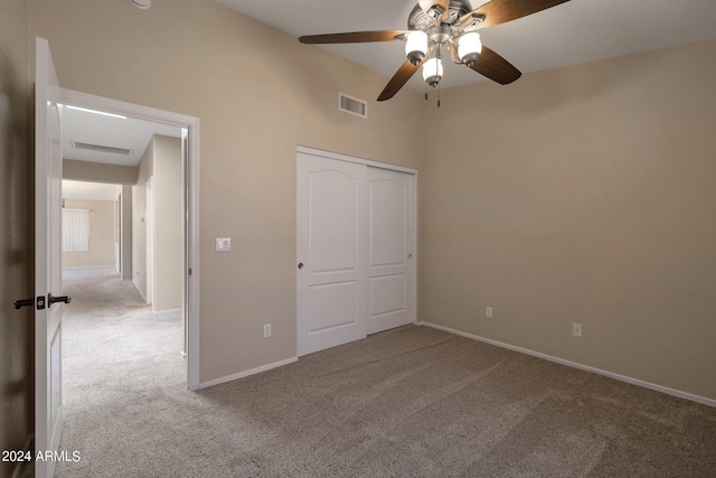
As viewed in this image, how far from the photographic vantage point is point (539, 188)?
3473 millimetres

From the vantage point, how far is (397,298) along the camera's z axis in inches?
171

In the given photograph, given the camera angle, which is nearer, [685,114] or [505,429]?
[505,429]

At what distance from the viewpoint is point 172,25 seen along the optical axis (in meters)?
2.48

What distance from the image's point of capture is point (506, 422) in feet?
7.45

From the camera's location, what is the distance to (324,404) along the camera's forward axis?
2.46 m

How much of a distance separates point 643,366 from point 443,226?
2.29 m

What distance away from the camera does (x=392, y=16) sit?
2.64m

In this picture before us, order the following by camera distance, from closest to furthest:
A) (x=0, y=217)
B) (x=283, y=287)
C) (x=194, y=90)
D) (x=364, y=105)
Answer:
(x=0, y=217) → (x=194, y=90) → (x=283, y=287) → (x=364, y=105)

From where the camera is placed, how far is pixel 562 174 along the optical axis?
10.9 feet

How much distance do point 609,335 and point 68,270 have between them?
1379cm

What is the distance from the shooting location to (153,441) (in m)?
2.03

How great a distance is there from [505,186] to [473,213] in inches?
17.9

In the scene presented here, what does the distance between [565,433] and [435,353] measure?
56.6 inches

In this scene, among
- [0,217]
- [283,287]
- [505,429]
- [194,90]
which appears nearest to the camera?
[0,217]

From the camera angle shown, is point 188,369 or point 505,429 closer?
point 505,429

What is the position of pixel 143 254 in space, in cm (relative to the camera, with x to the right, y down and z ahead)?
(-410, 30, 655)

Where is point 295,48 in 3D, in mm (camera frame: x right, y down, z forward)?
(-570, -1745, 3141)

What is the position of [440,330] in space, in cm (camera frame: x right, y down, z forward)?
(102, 114, 426)

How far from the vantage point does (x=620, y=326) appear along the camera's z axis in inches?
119

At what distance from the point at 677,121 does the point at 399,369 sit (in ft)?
10.0

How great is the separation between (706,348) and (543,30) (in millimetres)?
2798

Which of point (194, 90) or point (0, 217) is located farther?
point (194, 90)
